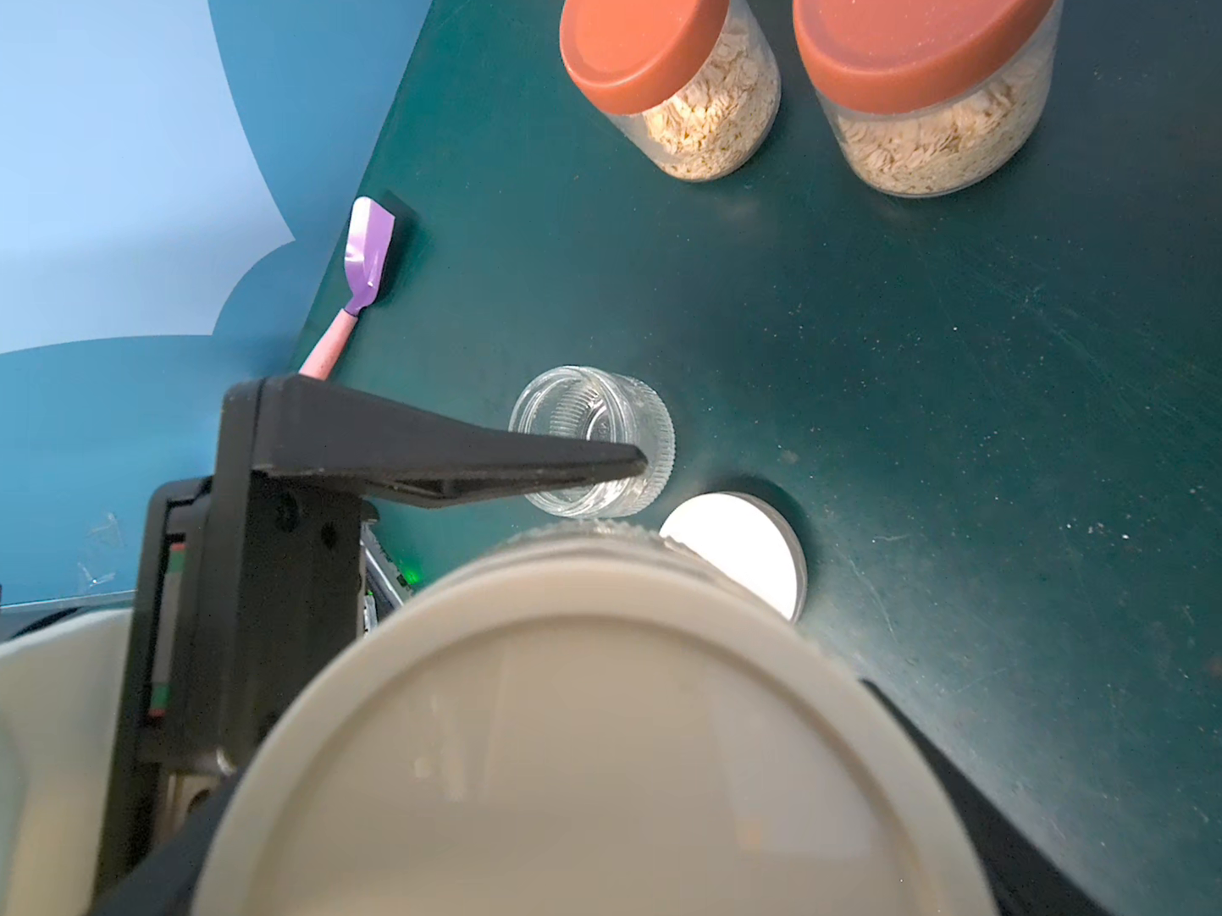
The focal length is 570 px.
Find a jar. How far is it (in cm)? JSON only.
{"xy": [665, 47], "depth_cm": 24.9}
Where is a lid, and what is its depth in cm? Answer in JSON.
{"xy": [919, 2], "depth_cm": 18.9}
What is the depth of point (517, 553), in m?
0.070
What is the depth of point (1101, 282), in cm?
23.9
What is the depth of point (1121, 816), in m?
0.220
